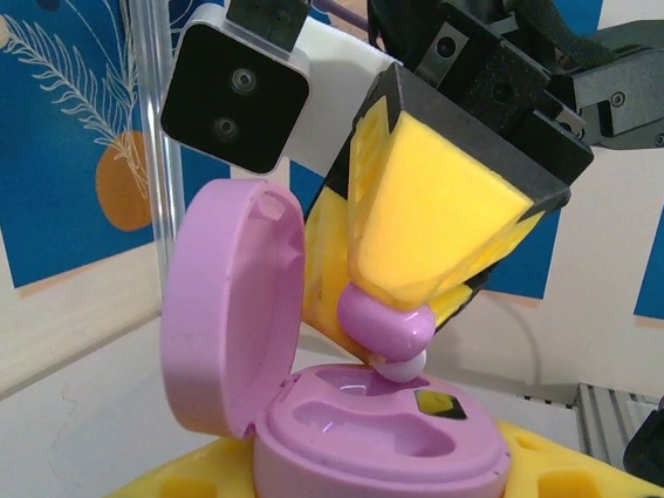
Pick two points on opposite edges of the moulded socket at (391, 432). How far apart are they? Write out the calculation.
Real size ≈ 2.6 cm
Endpoints: (296, 419), (452, 441)
Size in the image = sqrt((452 - 296)^2 + (441 - 419)^2) = 158 px
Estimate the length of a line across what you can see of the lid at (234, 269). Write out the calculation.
Real size ≈ 4.2 cm
Endpoints: (221, 435), (242, 179)
Size in the image = sqrt((242 - 221)^2 + (435 - 179)^2) = 257 px
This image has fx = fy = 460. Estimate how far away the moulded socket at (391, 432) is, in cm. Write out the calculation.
Distance = focal length * real size / size in the image = 460 * 2.6 / 158 = 7.6 cm
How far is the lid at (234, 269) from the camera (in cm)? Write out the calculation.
Distance = focal length * real size / size in the image = 460 * 4.2 / 257 = 7.5 cm
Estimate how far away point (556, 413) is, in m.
0.628
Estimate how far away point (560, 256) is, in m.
0.655
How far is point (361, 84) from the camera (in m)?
0.161
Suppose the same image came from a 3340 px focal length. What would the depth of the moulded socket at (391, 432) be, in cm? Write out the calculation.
Distance = focal length * real size / size in the image = 3340 * 2.6 / 158 = 55.0 cm
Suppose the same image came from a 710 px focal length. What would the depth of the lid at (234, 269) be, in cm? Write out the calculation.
Distance = focal length * real size / size in the image = 710 * 4.2 / 257 = 11.6 cm
